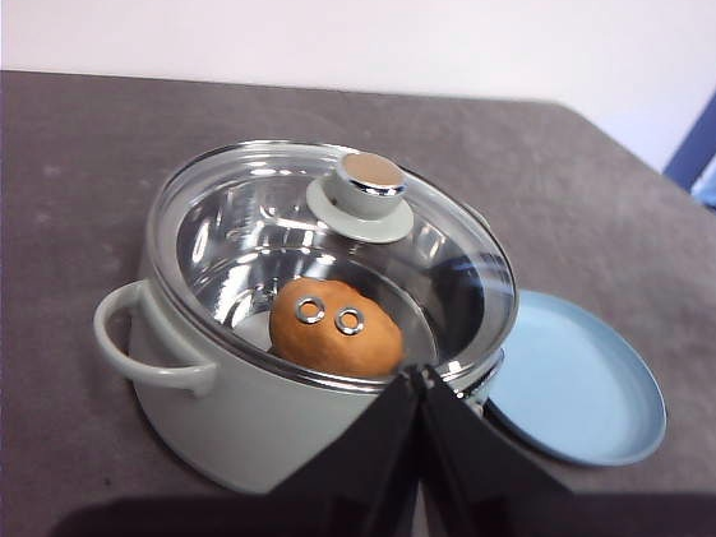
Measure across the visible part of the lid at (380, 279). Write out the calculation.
True size ≈ 23.4 cm
Endpoints: (150, 215), (513, 316)
Size in pixels = √((513 - 150)² + (316 - 215)²) = 377 px
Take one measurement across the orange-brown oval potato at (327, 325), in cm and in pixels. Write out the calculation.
True size ≈ 8.9 cm
Endpoints: (271, 316), (401, 338)
Size in pixels = √((401 - 271)² + (338 - 316)²) = 132 px
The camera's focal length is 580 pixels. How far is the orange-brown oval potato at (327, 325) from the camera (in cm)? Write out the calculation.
Depth = focal length · true size / size in pixels = 580 · 8.9 / 132 = 39.1 cm
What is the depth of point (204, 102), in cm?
75.1
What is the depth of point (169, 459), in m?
0.38
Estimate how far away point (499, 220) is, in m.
0.76
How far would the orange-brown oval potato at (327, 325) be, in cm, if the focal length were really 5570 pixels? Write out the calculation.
Depth = focal length · true size / size in pixels = 5570 · 8.9 / 132 = 375.6 cm
